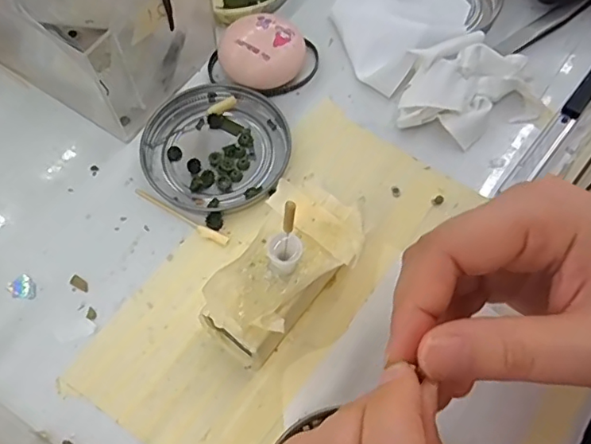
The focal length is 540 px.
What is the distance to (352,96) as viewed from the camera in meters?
0.313

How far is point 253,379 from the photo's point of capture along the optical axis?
0.243m

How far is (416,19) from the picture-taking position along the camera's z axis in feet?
1.067

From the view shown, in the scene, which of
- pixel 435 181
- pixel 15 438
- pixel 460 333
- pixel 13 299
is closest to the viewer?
pixel 460 333

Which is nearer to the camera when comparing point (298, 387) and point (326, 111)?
point (298, 387)

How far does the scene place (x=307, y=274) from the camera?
0.760 feet

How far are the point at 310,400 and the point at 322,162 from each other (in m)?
0.125

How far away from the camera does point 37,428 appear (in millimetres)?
232

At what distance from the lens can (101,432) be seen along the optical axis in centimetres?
23.4

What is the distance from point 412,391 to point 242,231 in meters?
0.140

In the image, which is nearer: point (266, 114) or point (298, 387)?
point (298, 387)

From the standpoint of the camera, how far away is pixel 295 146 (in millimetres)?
299

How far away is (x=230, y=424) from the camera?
0.772 feet

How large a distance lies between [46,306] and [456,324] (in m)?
0.195

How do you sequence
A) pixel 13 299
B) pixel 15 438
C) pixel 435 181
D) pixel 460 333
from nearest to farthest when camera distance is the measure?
pixel 460 333
pixel 15 438
pixel 13 299
pixel 435 181

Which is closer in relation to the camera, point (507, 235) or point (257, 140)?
point (507, 235)

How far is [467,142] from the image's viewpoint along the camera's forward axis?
296mm

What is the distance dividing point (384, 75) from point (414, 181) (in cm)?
6.7

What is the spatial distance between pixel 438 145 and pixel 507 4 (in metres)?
0.123

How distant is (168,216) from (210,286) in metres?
0.074

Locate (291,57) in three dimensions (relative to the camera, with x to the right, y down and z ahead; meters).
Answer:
(-0.003, -0.092, 0.303)

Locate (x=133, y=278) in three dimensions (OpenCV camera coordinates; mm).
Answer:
(-81, 28, 265)

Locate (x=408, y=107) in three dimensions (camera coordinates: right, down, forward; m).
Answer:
(0.061, -0.061, 0.294)
